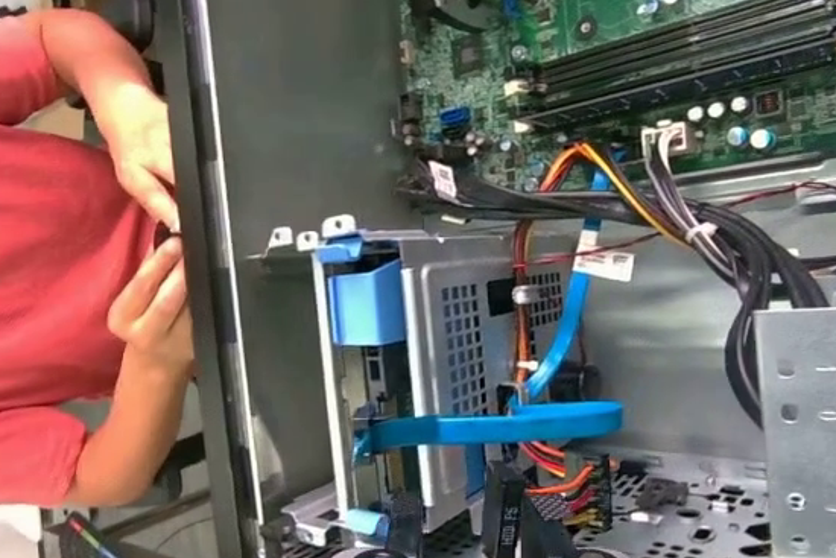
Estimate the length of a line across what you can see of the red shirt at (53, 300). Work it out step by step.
Real span ~ 48.5 cm
Edge pixels: (53, 75), (53, 504)
Apparent span = 504 - 75 = 429 px
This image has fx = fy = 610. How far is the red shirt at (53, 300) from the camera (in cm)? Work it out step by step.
Depth = focal length * real span / apparent span = 610 * 48.5 / 429 = 69.0 cm
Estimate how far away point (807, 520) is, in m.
0.13
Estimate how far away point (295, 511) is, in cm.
25.9
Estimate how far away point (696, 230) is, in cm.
22.3
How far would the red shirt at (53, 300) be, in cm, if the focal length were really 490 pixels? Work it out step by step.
Depth = focal length * real span / apparent span = 490 * 48.5 / 429 = 55.4 cm
